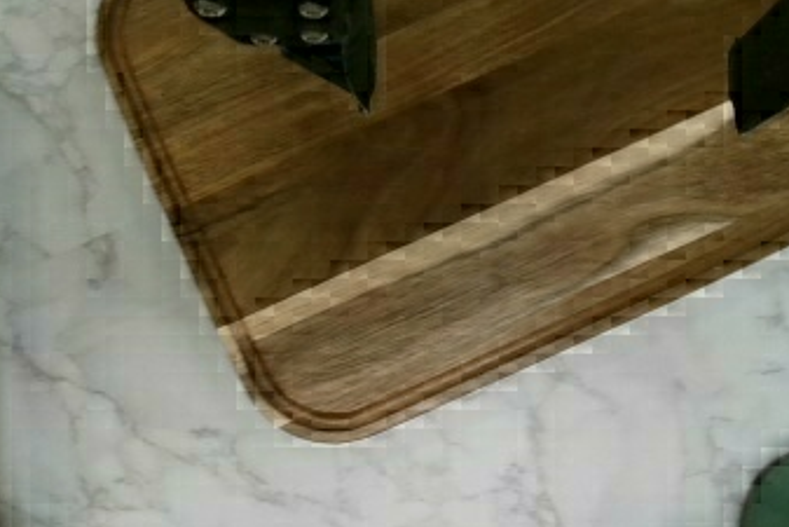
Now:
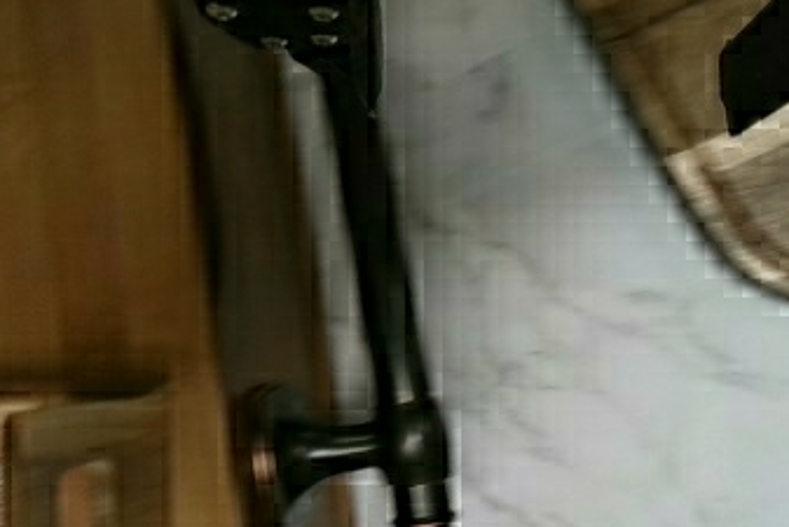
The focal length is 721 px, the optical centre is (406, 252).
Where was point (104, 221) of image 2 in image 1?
out of view
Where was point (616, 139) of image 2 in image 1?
[191, 308]
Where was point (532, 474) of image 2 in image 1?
out of view
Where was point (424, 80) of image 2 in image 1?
[45, 252]
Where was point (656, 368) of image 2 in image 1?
[209, 490]
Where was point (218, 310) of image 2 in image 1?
out of view
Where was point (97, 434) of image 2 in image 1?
out of view
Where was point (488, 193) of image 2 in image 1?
[90, 347]
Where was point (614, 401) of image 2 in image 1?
[176, 517]
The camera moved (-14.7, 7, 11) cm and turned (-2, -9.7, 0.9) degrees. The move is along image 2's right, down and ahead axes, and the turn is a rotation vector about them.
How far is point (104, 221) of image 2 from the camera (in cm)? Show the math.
Same point in image 1: out of view, so can't triangulate
Depth by eye ~ 23.0 cm
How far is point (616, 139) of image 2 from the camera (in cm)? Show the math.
Same point in image 1: (191, 308)
Lens distortion: small
Corrected for the turn = (191, 308) rotated by (2, 9.7, -0.9) degrees = (320, 283)
Disparity in x = 320 - 616 = -296 px
Pixels from centre = 320 - 406 = -86 px
Depth = (focal length * move right - pixels from centre * move ahead) / disparity = (721 * (-14.7) - (-86) * 11) / (-296) = (-10598.7 - (-946)) / (-296) = -9652.7 / (-296) = 32.6 cm
